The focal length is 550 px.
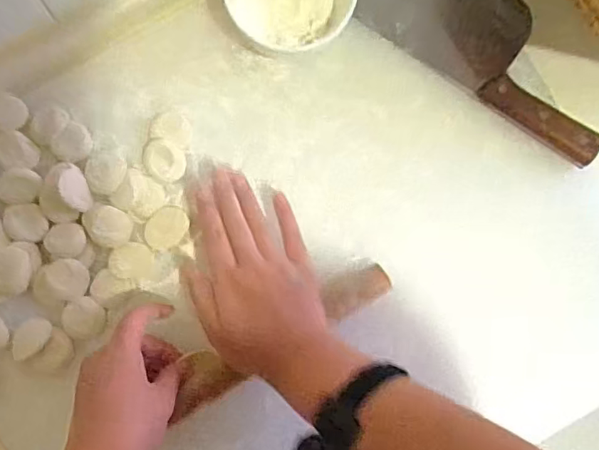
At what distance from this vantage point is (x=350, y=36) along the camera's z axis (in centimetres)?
54.2

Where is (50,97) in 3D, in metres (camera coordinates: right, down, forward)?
(-0.232, -0.117, 0.511)

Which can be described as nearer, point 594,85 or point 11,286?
point 11,286

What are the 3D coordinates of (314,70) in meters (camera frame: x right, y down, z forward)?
(0.012, -0.142, 0.540)

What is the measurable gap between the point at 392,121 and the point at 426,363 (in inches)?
9.02

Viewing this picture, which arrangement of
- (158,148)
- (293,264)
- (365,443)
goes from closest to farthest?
(365,443) < (293,264) < (158,148)

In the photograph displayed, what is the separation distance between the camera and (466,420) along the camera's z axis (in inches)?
13.78

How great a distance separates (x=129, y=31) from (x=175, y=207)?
0.167 meters

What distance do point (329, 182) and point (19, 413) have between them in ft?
1.182

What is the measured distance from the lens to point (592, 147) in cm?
52.7

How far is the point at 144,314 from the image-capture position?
44.4 centimetres

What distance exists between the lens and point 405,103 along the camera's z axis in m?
0.537

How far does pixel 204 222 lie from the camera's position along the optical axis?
47.2 centimetres

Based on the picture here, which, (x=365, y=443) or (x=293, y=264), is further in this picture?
(x=293, y=264)

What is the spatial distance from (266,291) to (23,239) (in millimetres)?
239

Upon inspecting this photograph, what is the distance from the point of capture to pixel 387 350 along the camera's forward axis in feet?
1.693

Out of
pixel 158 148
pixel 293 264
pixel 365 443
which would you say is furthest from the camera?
pixel 158 148

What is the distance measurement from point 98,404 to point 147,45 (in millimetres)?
329

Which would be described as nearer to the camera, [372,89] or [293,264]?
[293,264]

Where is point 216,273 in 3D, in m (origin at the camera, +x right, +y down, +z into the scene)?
(-0.070, 0.041, 0.452)

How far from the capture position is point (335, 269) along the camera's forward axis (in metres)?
0.514

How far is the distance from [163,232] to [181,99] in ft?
0.416

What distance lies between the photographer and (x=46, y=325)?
1.587ft
